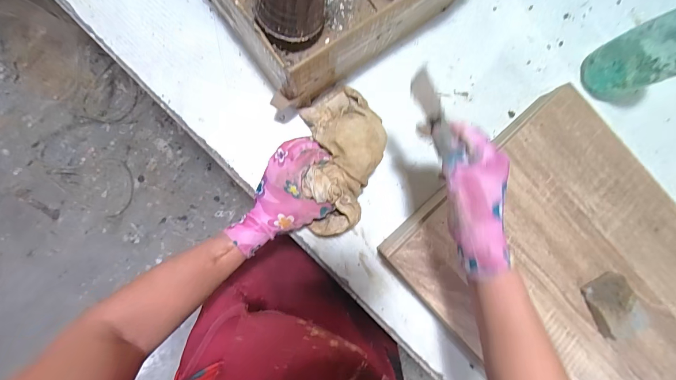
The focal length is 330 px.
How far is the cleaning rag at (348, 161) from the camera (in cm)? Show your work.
Edges: (342, 87), (348, 230)
Actual size ≈ 18.8 cm
Size in the image = √((348 − 342)² + (230 − 87)²) = 143 px
Depth = focal length × actual size / size in the image = 330 × 18.8 / 143 = 43.4 cm
